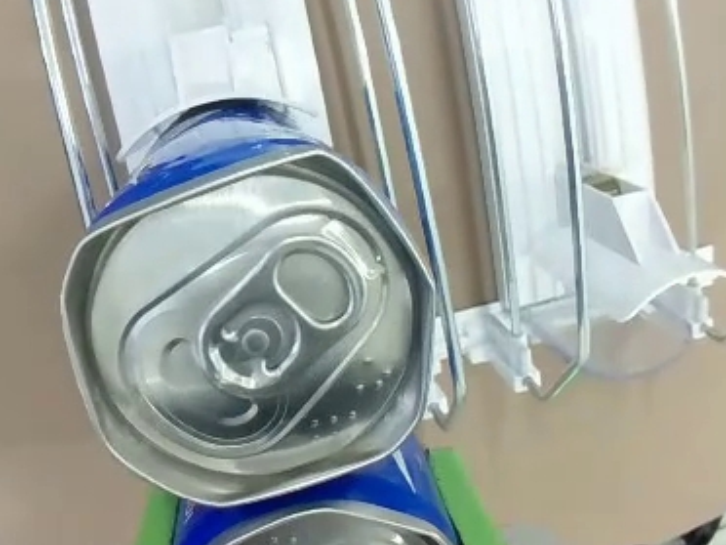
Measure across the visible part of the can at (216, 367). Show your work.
Real size ≈ 5.1 cm
Edges: (132, 470), (368, 183)
Size in pixels = √((368 - 132)² + (470 - 183)²) = 372 px
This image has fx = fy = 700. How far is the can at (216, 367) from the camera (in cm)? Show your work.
Depth = focal length · real size / size in pixels = 700 · 5.1 / 372 = 9.6 cm
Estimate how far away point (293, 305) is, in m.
0.092
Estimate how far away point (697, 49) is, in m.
0.230
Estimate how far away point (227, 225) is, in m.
0.089
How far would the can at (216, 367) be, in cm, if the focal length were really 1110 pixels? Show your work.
Depth = focal length · real size / size in pixels = 1110 · 5.1 / 372 = 15.2 cm
